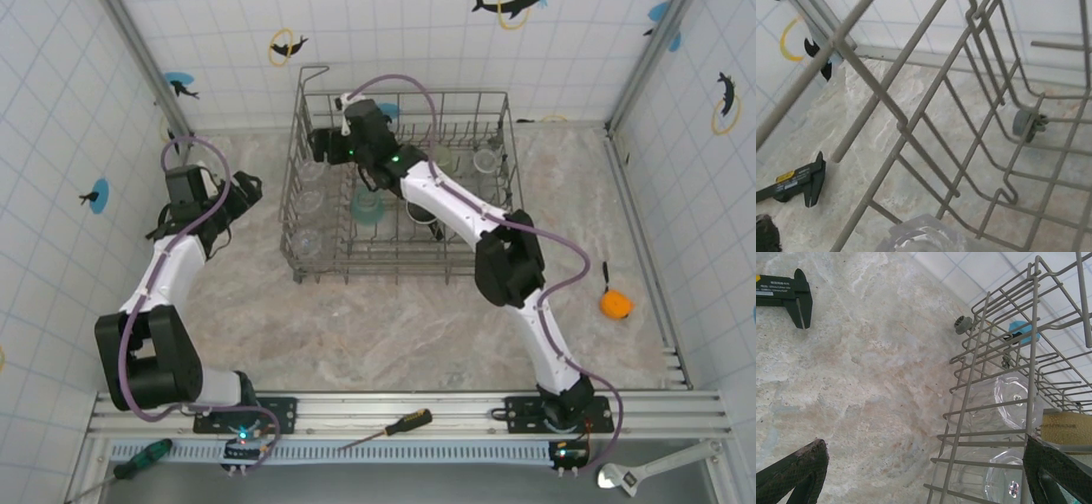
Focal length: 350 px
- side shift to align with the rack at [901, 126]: Left by 0.018 meters
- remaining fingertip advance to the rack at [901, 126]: 0.095 meters
